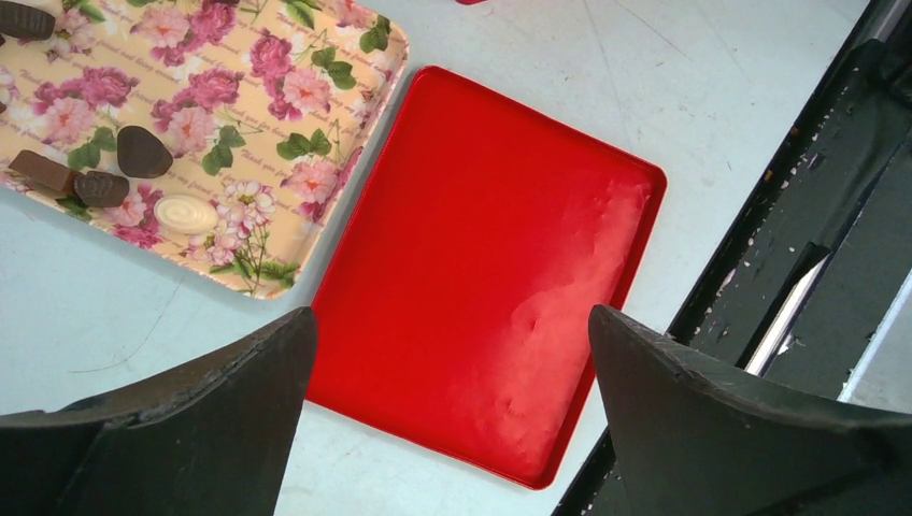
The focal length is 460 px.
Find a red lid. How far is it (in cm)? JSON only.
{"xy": [495, 235], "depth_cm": 33.4}
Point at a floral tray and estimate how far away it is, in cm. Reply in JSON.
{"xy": [255, 80], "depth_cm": 32.4}
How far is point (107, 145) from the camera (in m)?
0.313
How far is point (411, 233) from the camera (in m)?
0.328
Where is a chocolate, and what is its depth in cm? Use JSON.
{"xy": [143, 156], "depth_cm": 29.7}
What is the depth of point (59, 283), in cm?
30.9
